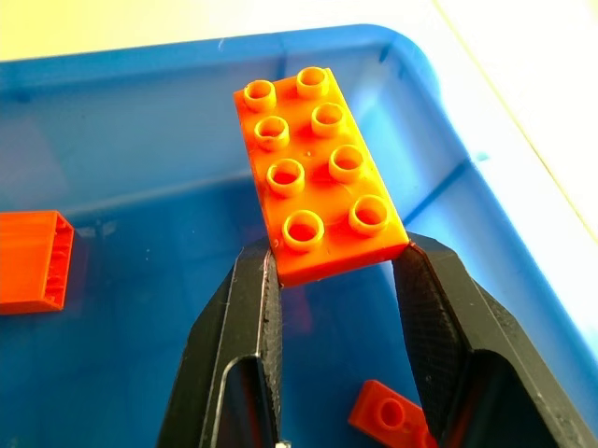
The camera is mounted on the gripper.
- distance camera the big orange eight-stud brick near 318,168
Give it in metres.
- 0.092 metres
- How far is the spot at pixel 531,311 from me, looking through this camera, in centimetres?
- 9.6 centimetres
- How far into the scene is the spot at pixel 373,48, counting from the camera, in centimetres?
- 12.5 centimetres
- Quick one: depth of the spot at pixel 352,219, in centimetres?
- 8.0 centimetres
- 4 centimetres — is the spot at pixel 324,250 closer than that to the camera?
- no
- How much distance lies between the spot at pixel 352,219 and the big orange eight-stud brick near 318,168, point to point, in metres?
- 0.019 metres
